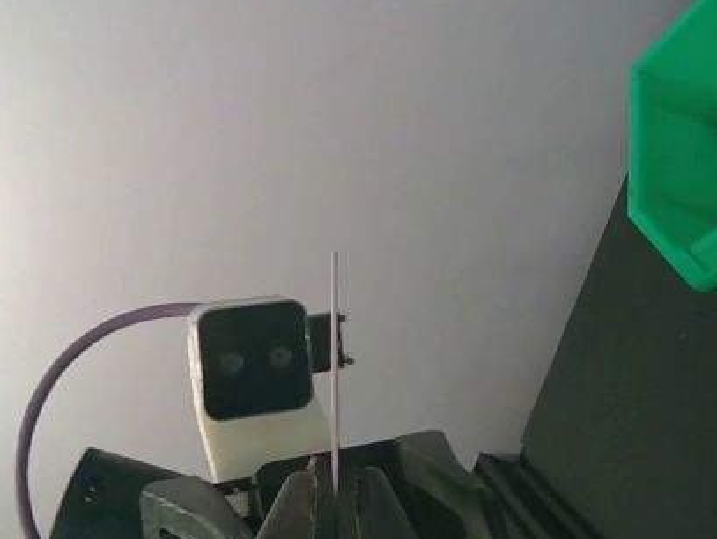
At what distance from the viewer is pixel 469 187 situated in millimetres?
696

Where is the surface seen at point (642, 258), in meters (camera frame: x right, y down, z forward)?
(0.230, -0.009, 0.574)

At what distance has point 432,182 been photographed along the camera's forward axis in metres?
0.691

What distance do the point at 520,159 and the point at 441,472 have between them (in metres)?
0.538

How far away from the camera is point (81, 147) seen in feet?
2.092

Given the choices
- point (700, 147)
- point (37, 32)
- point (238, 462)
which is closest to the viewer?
point (238, 462)

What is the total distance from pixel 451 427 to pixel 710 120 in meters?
0.381

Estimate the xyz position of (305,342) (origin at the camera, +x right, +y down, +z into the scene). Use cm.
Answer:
(-2.0, 2.7, 25.6)

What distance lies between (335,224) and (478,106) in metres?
0.182

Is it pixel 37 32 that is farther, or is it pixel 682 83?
pixel 37 32

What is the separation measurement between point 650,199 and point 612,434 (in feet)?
0.606

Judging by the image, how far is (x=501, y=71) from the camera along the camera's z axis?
68.7cm

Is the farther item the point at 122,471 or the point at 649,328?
the point at 649,328

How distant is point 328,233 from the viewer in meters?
0.683

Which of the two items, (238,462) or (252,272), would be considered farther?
(252,272)

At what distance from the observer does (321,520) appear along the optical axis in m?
0.078

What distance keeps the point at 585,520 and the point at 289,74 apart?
18.22 inches

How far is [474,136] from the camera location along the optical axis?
691mm

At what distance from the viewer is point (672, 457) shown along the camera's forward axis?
0.462 metres

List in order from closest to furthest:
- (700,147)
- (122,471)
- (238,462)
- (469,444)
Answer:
(238,462), (122,471), (700,147), (469,444)

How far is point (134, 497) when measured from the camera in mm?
294

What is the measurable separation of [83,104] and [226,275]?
8.28 inches

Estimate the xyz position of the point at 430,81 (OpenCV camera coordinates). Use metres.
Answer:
(0.070, -0.183, 0.679)
